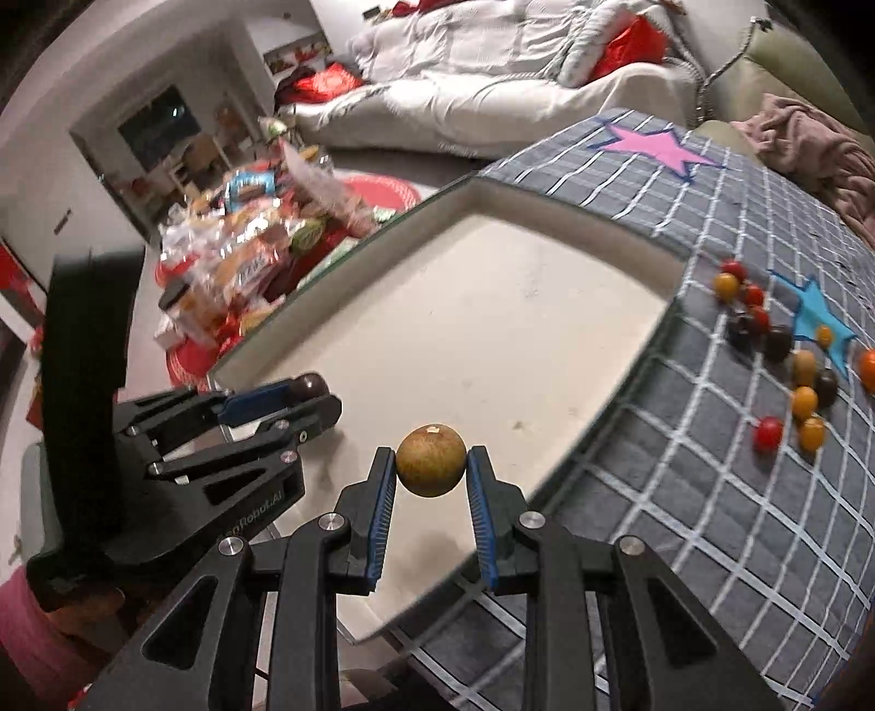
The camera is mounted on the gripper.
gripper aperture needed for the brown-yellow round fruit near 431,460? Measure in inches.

about 0.9 inches

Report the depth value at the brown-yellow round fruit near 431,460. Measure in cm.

about 10.8 centimeters

